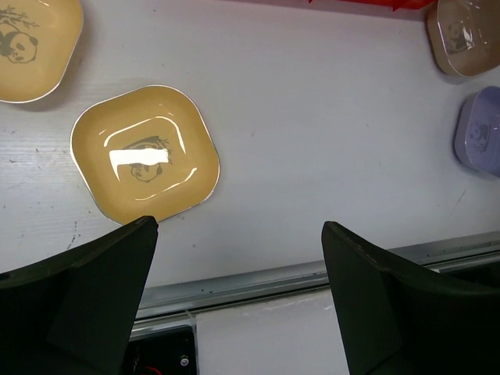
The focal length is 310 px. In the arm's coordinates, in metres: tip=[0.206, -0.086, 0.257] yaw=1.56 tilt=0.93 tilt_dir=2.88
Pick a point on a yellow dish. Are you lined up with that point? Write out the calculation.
Yellow dish: at (144, 155)
Spot straight below the gripper: (183, 204)
Offset right in the image ≈ -0.045 m
Offset up in the image ≈ 0.058 m
Image right, in the arm's axes = (cos(yaw), sin(yaw)) = (cos(1.56), sin(1.56)) = (0.011, 1.000)
Image up, in the arm's axes = (-sin(yaw), cos(yaw)) = (-1.000, 0.011)
Move = offset right * image right + offset up * image up = -0.045 * (0.011, 1.000) + 0.058 * (-1.000, 0.011) = (-0.058, -0.044) m
New position = tip + move = (0.206, -0.086) + (-0.058, -0.044) = (0.148, -0.130) m
Length of the move = sqrt((-0.058)^2 + (-0.044)^2) = 0.073 m
Lined up (within 0.02 m)? 0.073 >= 0.02, so no
